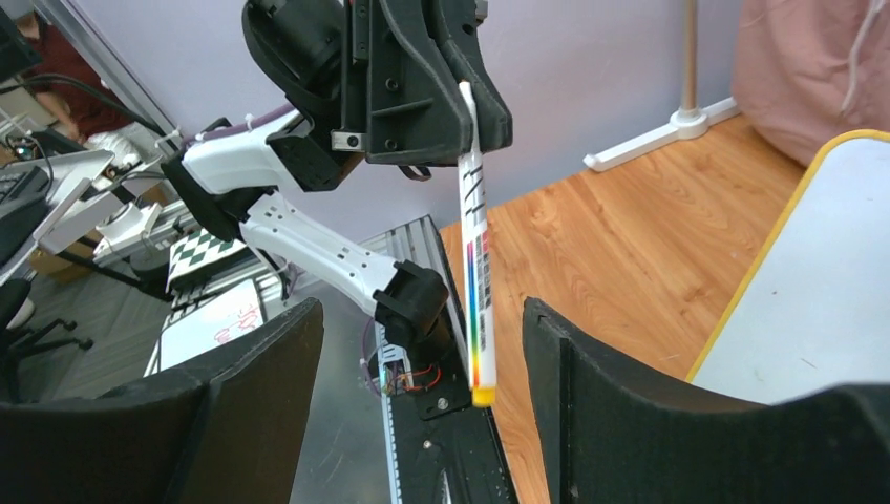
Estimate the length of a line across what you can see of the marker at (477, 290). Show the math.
Actual span: about 12.8 cm
Edge pixels: (468, 82), (483, 407)
Span in the image = sqrt((483 - 468)^2 + (407 - 82)^2) = 325 px
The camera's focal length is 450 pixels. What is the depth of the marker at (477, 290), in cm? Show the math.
Depth = focal length * actual span / span in the image = 450 * 12.8 / 325 = 17.7 cm
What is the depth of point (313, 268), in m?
0.55
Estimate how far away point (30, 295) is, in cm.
340.5
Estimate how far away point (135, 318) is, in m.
2.60
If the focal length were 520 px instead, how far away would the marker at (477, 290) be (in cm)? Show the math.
Depth = focal length * actual span / span in the image = 520 * 12.8 / 325 = 20.5 cm
